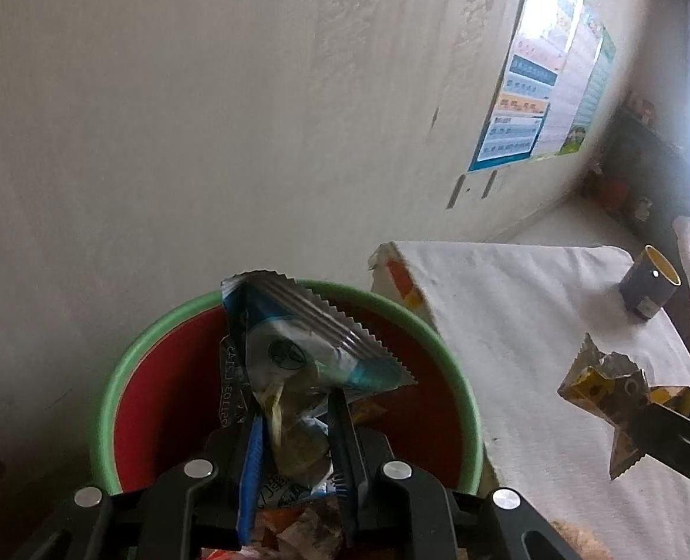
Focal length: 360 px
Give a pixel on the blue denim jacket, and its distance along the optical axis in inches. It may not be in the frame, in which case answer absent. absent
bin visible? yes
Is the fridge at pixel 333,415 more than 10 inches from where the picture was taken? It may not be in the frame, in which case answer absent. absent
